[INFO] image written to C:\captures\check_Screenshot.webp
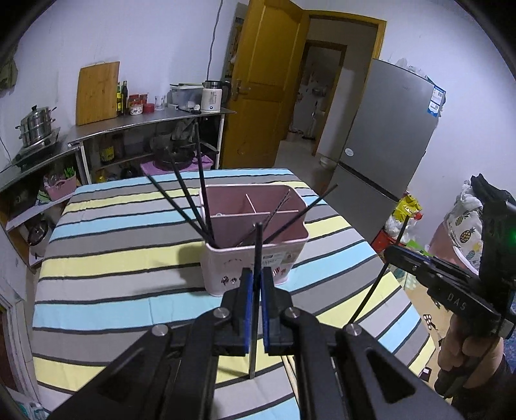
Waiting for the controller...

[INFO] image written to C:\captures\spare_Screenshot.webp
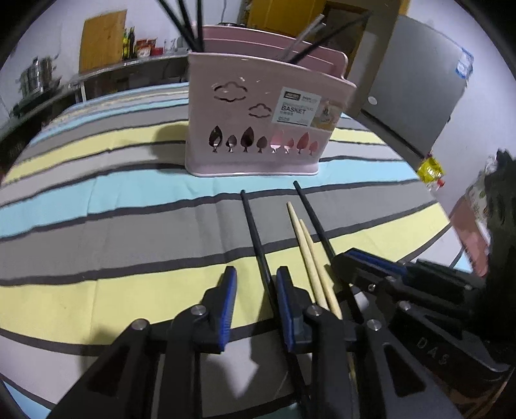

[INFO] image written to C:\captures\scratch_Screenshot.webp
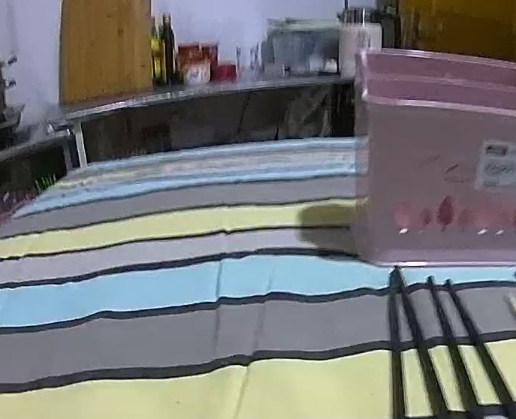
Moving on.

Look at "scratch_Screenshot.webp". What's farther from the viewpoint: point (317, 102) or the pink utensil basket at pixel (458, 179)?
point (317, 102)
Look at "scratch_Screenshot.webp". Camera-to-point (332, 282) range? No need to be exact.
around 0.3 m
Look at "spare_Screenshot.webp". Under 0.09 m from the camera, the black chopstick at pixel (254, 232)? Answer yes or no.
no
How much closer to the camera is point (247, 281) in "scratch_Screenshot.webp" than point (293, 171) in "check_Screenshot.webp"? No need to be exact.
2.1 m
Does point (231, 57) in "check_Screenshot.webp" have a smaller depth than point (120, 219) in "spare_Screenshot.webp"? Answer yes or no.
no
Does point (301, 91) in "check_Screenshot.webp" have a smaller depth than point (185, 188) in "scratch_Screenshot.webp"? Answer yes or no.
no
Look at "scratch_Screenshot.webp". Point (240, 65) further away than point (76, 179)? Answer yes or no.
yes
